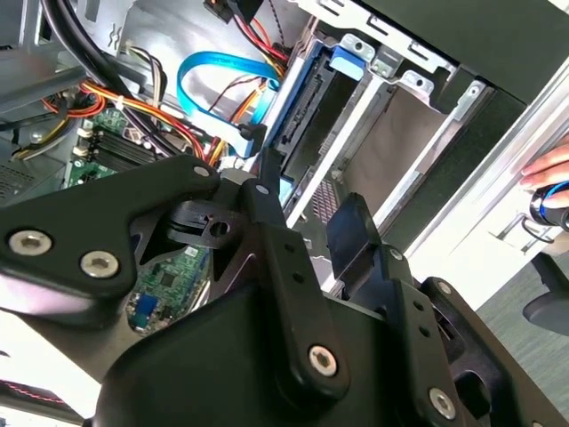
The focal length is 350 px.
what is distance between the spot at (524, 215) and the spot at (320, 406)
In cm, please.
around 42.3 cm
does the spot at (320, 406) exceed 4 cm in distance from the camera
yes
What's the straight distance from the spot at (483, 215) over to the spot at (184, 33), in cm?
around 36.2 cm
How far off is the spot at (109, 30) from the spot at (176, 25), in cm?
around 6.7 cm
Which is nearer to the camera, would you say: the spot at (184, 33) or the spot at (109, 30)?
the spot at (109, 30)
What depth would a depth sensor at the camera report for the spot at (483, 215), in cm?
around 39.5 cm
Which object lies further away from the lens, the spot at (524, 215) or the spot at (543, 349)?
the spot at (543, 349)
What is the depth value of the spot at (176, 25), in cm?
around 30.0 cm
